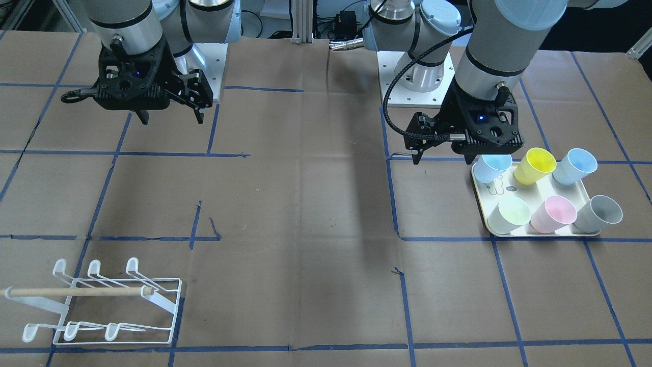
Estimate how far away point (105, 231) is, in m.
0.839
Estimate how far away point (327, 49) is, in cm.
115.7
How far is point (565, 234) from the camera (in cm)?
88.4
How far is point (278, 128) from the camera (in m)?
1.008
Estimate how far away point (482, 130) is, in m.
0.434
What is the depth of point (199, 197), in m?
0.899
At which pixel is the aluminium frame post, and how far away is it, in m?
(302, 9), 1.090 m
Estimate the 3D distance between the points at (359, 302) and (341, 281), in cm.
6.0
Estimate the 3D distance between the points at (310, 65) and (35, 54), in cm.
86.3
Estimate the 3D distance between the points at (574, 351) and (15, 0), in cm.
337.6
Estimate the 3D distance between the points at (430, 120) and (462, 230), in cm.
45.4
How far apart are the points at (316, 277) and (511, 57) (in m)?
0.588
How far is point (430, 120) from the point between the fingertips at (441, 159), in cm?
11.1
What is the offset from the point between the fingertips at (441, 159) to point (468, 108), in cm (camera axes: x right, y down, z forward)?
-1.8, -5.2, -16.5
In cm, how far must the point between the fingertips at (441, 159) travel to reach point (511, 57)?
24.0
